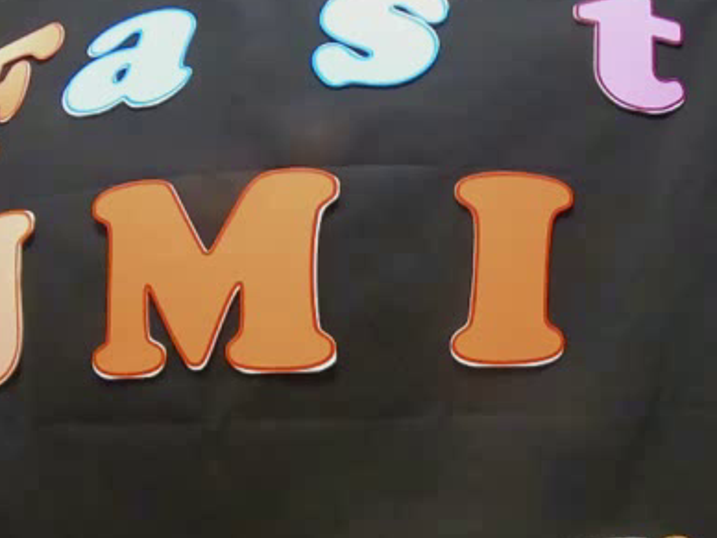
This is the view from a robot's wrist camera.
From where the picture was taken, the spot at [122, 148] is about 0.838 m away.
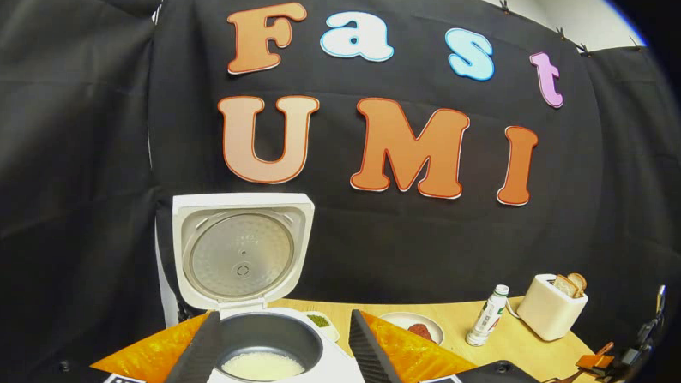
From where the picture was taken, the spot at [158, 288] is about 0.824 m away.
